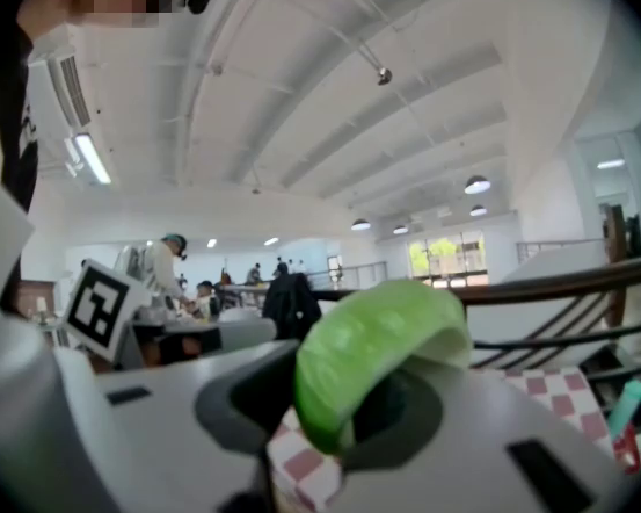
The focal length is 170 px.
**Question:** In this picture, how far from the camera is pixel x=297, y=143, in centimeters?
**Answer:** The camera is 334.7 cm from pixel x=297, y=143.

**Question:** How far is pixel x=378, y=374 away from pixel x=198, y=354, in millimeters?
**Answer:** It's about 137 mm.

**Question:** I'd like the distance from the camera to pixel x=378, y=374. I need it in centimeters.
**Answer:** Pixel x=378, y=374 sits about 6.6 cm away.

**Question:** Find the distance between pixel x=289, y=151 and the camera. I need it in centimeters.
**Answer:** 355.8 cm, roughly.

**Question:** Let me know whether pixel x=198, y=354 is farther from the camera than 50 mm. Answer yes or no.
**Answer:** Yes

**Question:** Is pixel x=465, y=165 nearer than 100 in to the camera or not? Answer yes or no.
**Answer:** No

